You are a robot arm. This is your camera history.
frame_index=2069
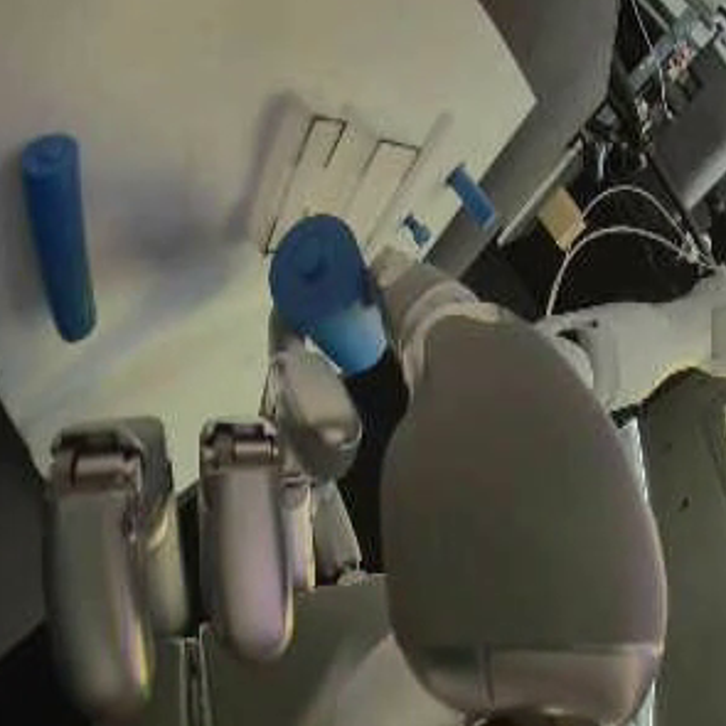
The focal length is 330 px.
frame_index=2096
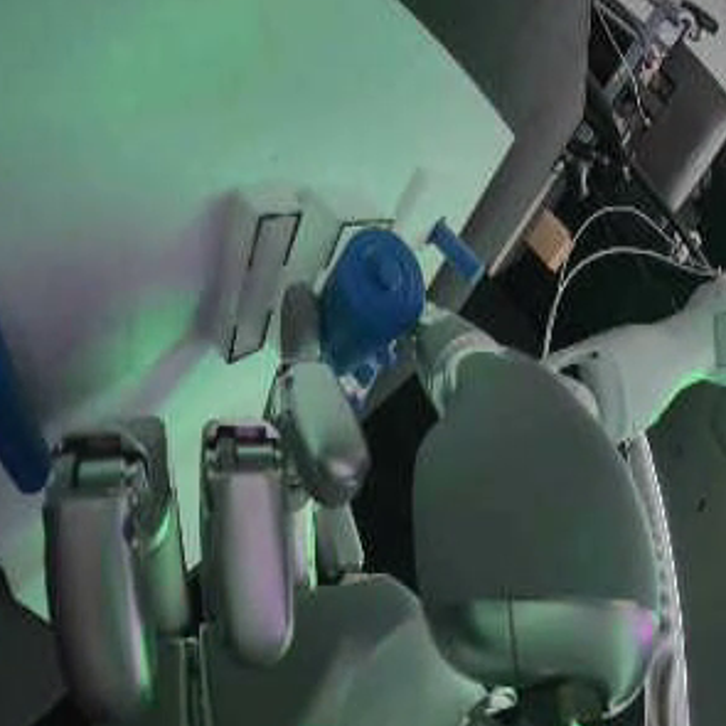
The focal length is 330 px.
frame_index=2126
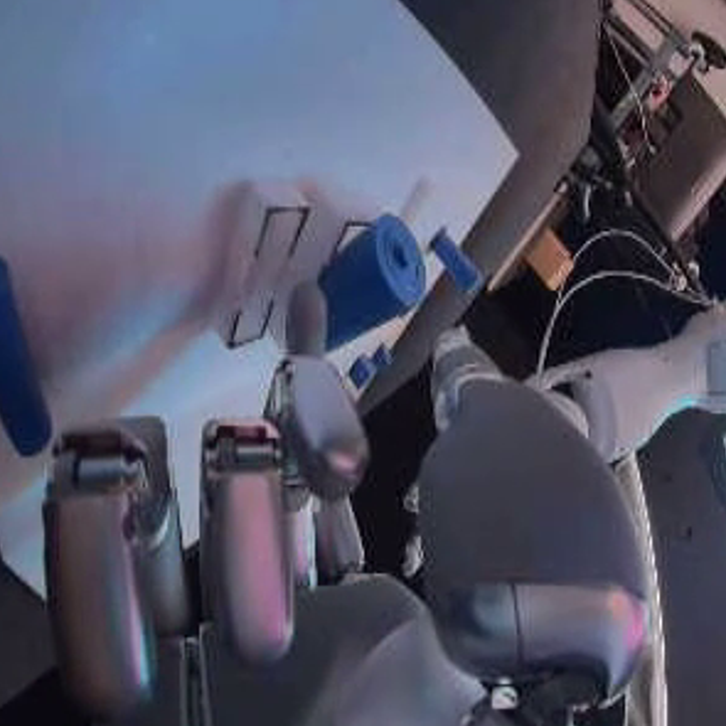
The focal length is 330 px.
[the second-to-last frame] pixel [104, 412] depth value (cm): 9.7
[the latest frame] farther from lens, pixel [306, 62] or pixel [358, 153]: pixel [358, 153]
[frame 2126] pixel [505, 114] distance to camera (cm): 20.5
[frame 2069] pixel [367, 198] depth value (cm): 16.0
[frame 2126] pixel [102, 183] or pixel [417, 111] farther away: pixel [417, 111]
